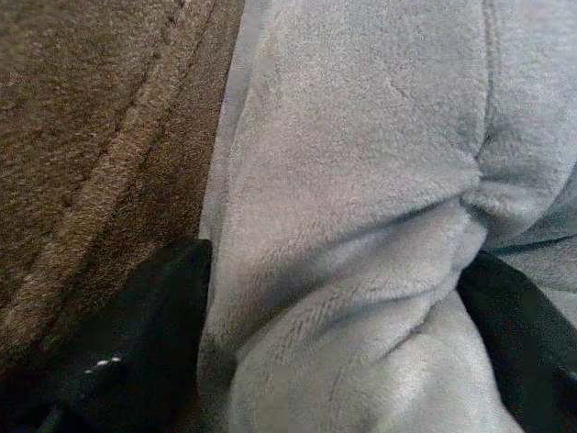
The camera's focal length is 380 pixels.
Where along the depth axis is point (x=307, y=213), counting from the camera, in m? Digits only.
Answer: 0.066
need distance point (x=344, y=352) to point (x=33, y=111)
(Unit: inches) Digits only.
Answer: 2.5
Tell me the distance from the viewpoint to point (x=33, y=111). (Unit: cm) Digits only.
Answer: 6.2
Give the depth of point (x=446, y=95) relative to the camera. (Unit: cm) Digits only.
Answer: 6.3
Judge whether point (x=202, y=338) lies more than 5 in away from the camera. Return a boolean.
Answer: False
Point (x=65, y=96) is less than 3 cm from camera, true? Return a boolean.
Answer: False
